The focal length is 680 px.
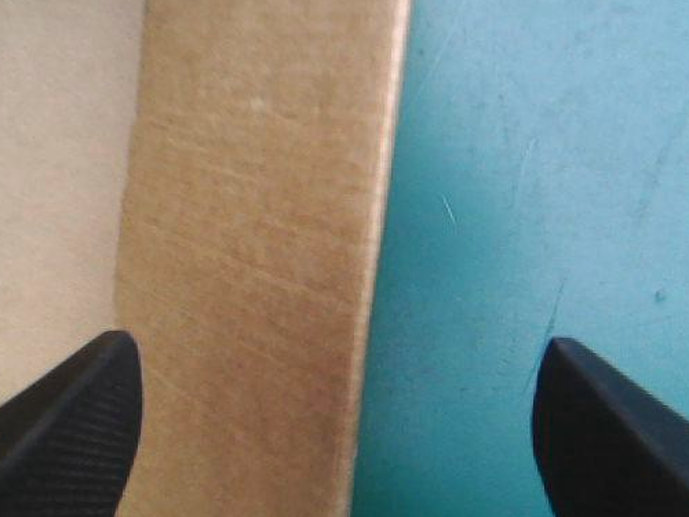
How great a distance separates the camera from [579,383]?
0.344 feet

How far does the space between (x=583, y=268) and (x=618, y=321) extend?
0.02 meters

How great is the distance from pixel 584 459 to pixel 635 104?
15.7 centimetres

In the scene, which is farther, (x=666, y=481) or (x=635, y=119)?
(x=635, y=119)

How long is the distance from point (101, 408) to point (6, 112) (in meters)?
0.18

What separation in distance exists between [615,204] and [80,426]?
19.0cm

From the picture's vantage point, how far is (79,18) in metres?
0.24

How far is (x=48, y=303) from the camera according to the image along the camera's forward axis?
0.26 meters

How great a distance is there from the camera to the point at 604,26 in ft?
0.73

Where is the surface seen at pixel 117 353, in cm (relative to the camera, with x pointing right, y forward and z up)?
(-3.6, 10.9, -1.5)

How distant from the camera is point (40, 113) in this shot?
0.24 meters

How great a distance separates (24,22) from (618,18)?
206mm

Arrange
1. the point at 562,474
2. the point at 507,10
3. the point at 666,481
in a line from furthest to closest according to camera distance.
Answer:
the point at 507,10 > the point at 562,474 > the point at 666,481

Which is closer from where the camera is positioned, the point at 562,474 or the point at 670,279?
the point at 562,474

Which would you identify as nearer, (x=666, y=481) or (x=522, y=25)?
(x=666, y=481)

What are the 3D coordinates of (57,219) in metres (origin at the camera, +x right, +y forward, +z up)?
(-0.105, 0.249, 0.014)

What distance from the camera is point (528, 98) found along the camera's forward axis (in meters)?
0.23

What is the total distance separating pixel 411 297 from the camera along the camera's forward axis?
0.24 m

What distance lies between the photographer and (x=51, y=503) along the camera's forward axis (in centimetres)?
9.0

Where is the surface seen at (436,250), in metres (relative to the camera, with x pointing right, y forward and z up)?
(0.032, 0.240, 0.003)

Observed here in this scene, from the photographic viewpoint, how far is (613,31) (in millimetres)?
222

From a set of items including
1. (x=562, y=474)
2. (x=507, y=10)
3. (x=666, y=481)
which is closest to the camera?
(x=666, y=481)

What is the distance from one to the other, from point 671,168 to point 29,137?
22.4cm
